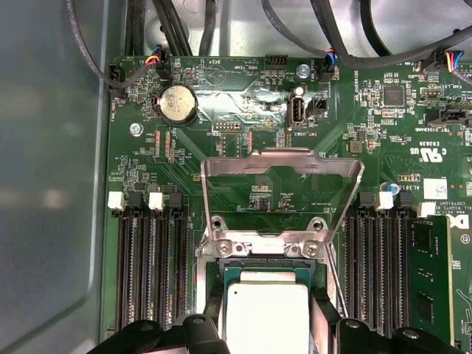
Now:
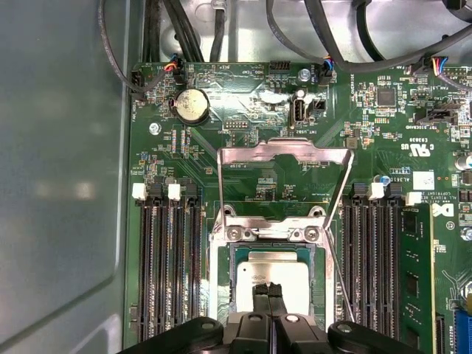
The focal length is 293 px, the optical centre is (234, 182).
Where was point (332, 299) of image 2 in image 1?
hidden
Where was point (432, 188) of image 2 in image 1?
[445, 197]
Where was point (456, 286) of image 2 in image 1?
out of view
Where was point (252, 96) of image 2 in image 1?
[245, 94]
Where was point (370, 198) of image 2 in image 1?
[378, 208]
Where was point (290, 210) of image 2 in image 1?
[287, 221]
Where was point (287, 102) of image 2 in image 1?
[284, 100]
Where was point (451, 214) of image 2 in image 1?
[466, 227]
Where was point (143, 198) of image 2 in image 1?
[121, 208]
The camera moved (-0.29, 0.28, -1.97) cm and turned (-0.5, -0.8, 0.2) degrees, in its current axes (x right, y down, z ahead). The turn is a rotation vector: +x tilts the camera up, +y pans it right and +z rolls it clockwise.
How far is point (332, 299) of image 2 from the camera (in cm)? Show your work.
Match in image 1: hidden, so can't triangulate
Depth ≈ 17.6 cm
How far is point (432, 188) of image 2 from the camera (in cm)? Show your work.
Match in image 1: (445, 197)
Lens distortion: small
Corrected for the turn = (445, 197) rotated by (0.5, 0.8, -0.2) degrees = (451, 194)
Disparity in x = 451 - 432 = 19 px
Pixels from centre = 451 - 234 = 217 px
Depth = (focal length * move right - pixels from centre * move ahead) / disparity = (293 * (-0.29) - 217 * (-1.97)) / 19 = (-84.97 - (-427.49)) / 19 = 342.52 / 19 = 18.0 cm
